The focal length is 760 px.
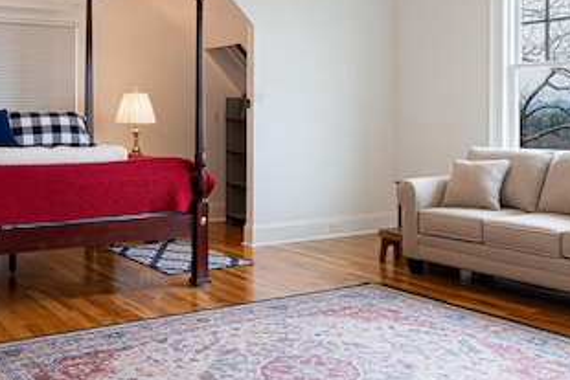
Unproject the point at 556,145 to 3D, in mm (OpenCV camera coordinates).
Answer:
(1993, -328, 5596)

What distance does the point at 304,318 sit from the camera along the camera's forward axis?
4.00m

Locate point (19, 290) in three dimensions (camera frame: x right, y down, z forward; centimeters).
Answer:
(-160, 60, 465)

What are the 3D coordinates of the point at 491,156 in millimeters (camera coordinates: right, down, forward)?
(1445, -235, 5325)

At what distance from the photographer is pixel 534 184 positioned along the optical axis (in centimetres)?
495

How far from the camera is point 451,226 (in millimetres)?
4816

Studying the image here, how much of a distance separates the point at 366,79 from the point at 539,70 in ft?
5.07

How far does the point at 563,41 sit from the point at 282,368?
3.54 meters

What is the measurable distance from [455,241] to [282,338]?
1.62 metres

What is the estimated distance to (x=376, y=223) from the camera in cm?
684

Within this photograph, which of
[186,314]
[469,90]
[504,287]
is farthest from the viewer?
[469,90]

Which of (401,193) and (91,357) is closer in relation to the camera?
(91,357)

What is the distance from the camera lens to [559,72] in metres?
5.51

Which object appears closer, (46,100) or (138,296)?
(138,296)

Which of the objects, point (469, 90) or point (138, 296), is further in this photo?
point (469, 90)

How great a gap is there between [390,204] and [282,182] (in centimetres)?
126

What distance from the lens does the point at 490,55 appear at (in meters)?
5.84

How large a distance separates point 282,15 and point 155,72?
149 cm

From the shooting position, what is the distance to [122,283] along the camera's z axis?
4.83 meters

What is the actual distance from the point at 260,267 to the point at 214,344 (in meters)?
1.75

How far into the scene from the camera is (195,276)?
4.75 meters

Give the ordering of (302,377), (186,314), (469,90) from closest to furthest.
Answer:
(302,377) → (186,314) → (469,90)

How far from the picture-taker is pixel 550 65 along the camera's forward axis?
5521 mm
